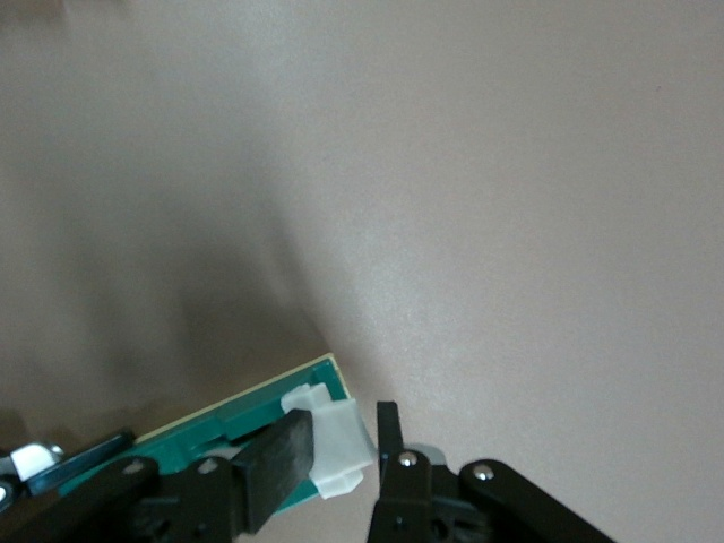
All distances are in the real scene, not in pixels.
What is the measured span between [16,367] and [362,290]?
16.3 cm

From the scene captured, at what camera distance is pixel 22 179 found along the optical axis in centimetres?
20.2

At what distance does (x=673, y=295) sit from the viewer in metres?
0.236

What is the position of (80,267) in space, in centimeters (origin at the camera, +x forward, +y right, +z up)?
(20.3, -13.3, 0.3)

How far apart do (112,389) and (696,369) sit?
30.0 cm

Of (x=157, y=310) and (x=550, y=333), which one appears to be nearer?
(x=157, y=310)

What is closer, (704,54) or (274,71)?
(274,71)

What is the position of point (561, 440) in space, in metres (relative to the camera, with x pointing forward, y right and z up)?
(0.227, 0.103, -0.087)

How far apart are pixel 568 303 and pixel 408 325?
8.6 cm

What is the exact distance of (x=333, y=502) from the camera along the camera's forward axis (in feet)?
0.699

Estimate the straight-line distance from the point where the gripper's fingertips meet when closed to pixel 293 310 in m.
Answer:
0.069

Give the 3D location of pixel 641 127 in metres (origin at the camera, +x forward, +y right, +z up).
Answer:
(0.237, 0.151, 0.080)

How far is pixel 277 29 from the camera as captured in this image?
21.7 centimetres

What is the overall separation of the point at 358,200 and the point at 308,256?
0.122 feet

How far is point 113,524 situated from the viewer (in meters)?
0.093

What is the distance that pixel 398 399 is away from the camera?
8.58 inches

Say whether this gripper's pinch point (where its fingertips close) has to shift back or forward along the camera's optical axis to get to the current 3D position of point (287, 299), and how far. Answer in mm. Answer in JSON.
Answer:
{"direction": "forward", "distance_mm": 50}

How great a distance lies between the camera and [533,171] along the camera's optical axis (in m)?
0.229

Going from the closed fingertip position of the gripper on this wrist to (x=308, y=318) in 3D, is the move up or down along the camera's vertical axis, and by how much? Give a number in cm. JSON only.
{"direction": "up", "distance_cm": 3.8}

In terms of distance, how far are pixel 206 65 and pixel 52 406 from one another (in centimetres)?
17.7

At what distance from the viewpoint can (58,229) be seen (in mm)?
203

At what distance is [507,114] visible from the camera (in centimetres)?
22.9

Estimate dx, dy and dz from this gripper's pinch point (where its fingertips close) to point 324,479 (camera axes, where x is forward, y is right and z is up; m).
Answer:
(-0.018, -0.003, -0.009)

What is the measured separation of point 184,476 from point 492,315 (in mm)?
162

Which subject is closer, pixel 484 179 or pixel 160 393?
pixel 160 393
